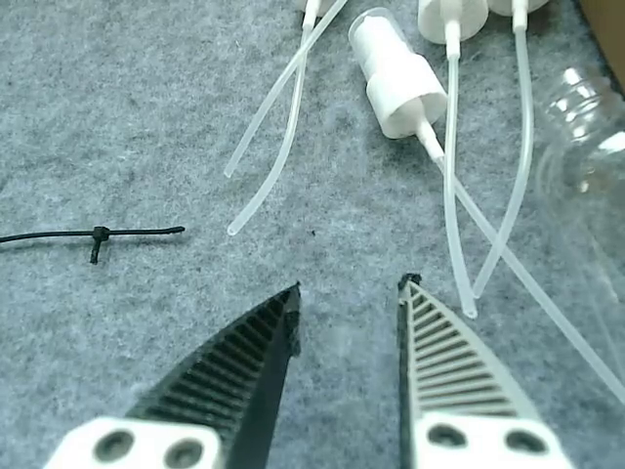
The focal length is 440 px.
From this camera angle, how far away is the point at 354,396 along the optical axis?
0.439 ft

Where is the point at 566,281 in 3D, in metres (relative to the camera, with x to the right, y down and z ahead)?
(0.075, 0.014, 0.130)

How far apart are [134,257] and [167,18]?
0.359ft

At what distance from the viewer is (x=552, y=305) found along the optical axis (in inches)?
5.08

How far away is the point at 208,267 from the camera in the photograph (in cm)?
15.7

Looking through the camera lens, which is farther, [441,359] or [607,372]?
[607,372]

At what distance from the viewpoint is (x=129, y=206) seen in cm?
17.2

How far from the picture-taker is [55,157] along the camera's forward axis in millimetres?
188

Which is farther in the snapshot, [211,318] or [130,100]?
[130,100]

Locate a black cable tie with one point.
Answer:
(93,235)

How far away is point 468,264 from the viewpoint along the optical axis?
0.137 meters

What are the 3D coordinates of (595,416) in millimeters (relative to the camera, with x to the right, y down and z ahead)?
(76, 49, 118)

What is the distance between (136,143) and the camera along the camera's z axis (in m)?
0.180

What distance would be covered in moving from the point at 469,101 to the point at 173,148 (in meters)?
0.112

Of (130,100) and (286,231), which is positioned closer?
(286,231)

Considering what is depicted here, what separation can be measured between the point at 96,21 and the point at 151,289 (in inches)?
5.34

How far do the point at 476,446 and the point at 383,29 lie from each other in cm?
13.0

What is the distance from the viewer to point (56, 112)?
0.642ft
